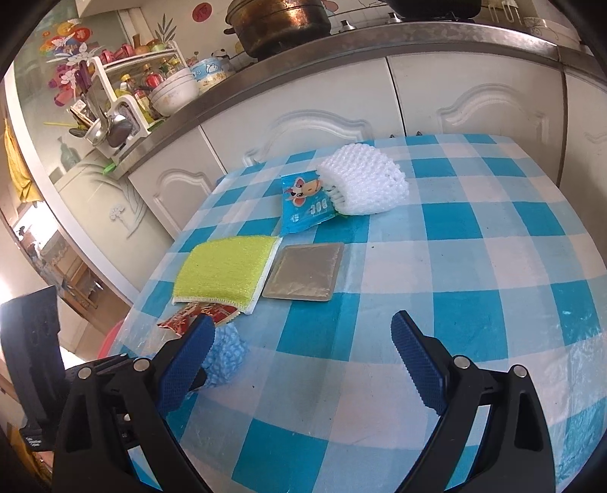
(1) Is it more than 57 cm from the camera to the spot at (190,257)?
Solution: no
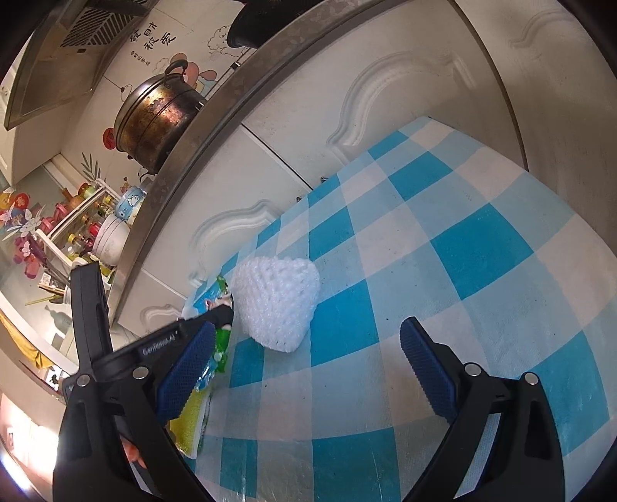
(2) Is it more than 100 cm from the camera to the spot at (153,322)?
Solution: no
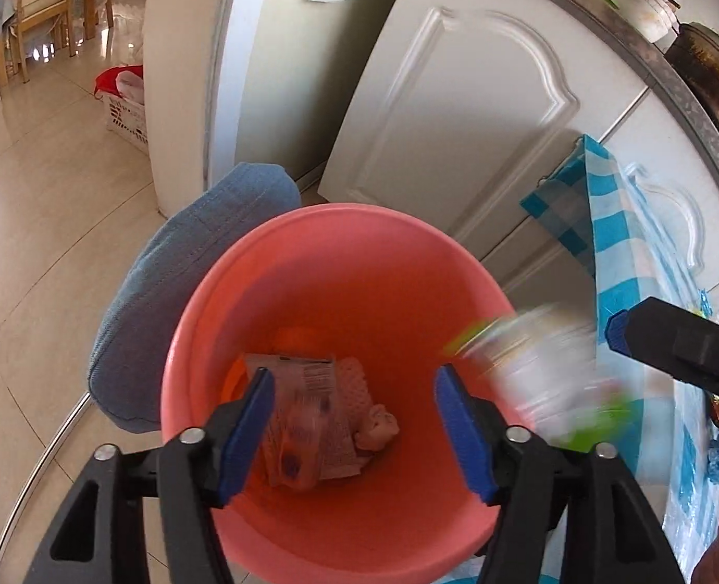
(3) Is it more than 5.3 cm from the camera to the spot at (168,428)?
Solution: yes
